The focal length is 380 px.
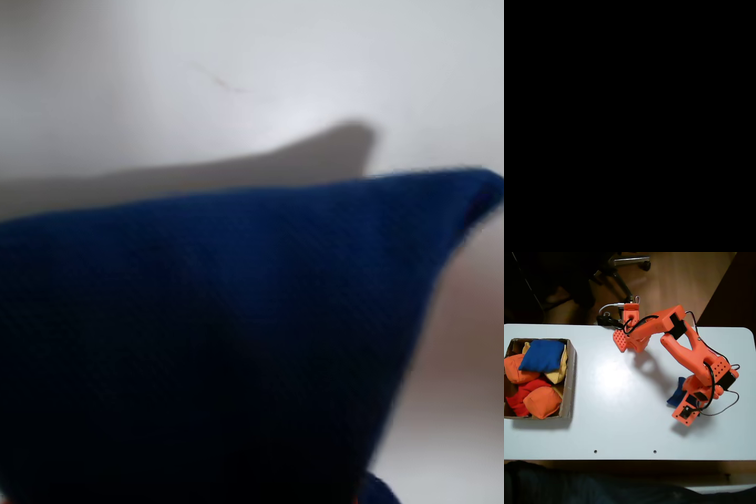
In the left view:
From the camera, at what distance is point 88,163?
0.07 metres

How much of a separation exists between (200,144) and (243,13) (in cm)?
2.4

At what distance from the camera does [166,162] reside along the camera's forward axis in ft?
0.26

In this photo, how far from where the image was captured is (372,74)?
8.1cm

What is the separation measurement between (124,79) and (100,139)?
0.47 inches

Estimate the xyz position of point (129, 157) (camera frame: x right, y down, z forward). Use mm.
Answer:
(-24, -19, 76)

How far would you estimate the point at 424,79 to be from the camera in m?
0.09

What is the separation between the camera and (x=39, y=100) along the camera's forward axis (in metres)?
0.07

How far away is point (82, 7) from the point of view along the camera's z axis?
62 millimetres

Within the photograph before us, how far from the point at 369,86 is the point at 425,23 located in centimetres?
1.6

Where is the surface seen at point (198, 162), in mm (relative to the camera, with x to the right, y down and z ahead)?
(-11, -19, 79)

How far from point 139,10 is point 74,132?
0.02m

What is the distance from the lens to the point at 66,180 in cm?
7.5

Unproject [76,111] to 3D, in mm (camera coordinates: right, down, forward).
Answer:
(-31, -25, 69)

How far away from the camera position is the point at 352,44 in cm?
7.7

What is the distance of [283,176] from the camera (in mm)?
87

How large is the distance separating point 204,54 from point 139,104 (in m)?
0.01

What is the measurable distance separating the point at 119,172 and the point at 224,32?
0.03m
